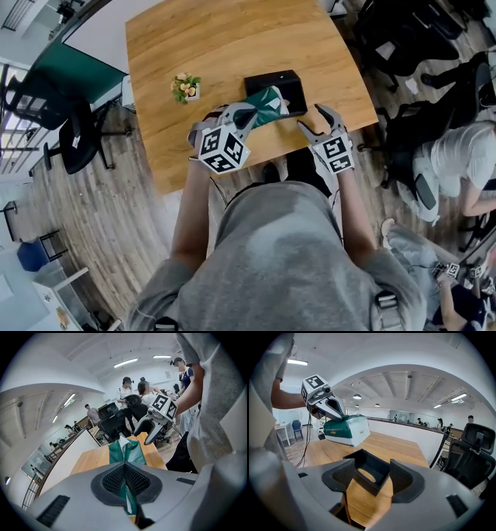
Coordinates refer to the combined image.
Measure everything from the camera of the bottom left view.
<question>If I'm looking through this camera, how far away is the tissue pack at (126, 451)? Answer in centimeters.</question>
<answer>Close to 13.1 centimeters.</answer>
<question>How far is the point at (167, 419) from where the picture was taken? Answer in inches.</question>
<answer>Maybe 6.7 inches.</answer>
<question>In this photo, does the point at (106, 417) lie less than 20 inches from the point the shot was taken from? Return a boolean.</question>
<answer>false</answer>
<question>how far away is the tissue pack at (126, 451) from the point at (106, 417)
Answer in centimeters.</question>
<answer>I'd say 81.9 centimeters.</answer>
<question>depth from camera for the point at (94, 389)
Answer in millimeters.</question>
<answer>I'd estimate 2166 millimeters.</answer>
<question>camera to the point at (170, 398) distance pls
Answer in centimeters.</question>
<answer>Estimated at 13.7 centimeters.</answer>
